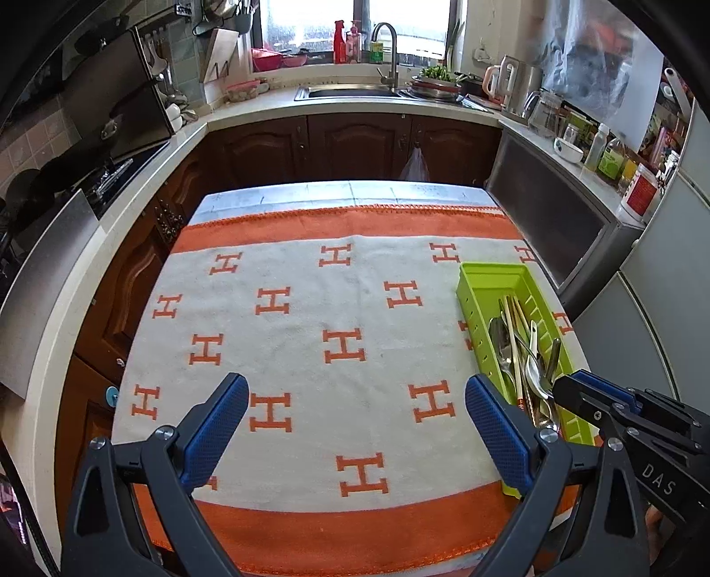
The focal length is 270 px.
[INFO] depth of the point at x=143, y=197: 41 centimeters
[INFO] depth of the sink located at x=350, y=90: 94 centimeters
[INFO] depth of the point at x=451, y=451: 24 centimeters
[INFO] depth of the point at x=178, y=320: 33 centimeters
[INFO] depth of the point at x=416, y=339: 32 centimeters
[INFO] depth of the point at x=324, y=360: 30 centimeters
